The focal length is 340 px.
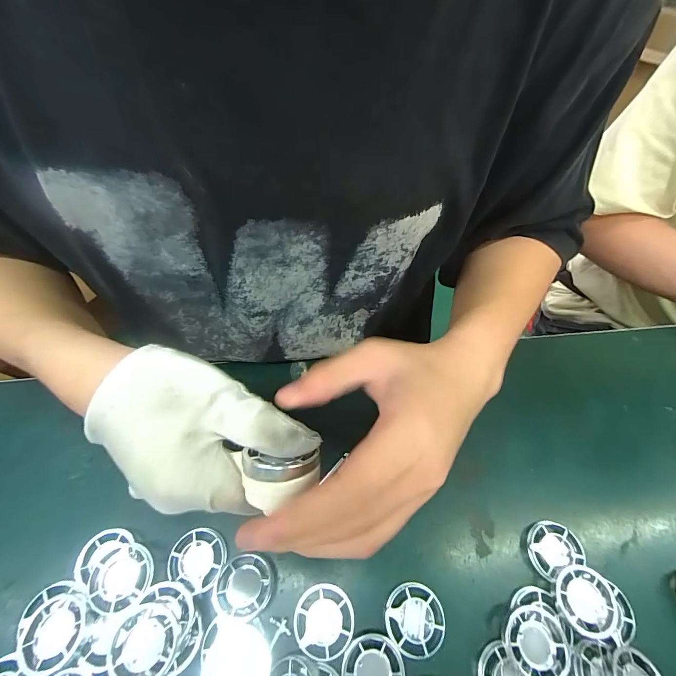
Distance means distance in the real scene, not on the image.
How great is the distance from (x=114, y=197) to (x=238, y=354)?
0.155 metres

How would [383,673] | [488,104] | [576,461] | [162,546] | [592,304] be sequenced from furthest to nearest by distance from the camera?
[592,304], [576,461], [162,546], [383,673], [488,104]

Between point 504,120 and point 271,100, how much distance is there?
0.435 ft

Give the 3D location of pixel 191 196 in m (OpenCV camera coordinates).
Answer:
(-0.080, -0.078, 0.188)

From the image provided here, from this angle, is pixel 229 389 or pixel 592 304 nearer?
pixel 229 389

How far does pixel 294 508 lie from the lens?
0.142m

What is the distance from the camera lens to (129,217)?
195 millimetres

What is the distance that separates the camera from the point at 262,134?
165 mm

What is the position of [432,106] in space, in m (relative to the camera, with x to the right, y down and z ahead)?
(0.049, -0.119, 0.176)

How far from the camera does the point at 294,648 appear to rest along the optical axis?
218 mm

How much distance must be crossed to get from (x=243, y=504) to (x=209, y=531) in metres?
0.107

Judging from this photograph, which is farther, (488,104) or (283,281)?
(283,281)

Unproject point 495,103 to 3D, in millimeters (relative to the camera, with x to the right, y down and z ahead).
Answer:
(86, -128, 187)

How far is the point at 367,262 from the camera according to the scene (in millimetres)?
252

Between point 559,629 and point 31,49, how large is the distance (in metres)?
0.416

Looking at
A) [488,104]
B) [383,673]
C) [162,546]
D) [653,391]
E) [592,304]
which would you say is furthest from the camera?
[592,304]

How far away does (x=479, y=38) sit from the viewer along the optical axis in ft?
0.536

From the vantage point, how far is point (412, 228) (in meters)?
0.234

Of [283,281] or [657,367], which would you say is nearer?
[283,281]

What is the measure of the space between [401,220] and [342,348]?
0.138 metres

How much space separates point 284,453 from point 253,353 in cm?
15.0

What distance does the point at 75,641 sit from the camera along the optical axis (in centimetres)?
20.8

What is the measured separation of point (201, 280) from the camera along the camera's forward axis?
240mm
